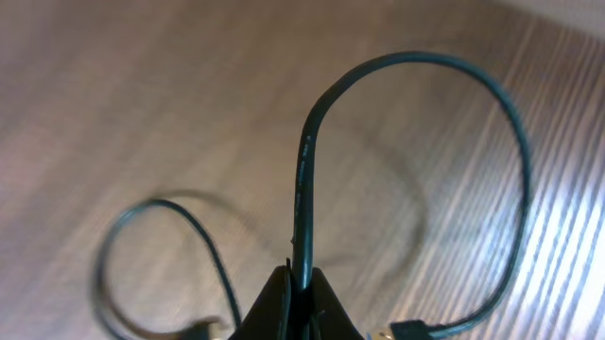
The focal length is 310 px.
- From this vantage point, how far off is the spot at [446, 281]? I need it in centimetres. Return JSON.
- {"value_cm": 22.9}
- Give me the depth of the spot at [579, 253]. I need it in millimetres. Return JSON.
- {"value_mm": 229}
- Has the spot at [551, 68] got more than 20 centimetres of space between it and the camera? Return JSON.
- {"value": true}
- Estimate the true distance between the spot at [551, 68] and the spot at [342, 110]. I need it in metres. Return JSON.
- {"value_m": 0.189}
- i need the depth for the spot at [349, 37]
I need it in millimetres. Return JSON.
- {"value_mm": 286}
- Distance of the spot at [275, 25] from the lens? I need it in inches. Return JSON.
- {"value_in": 11.6}
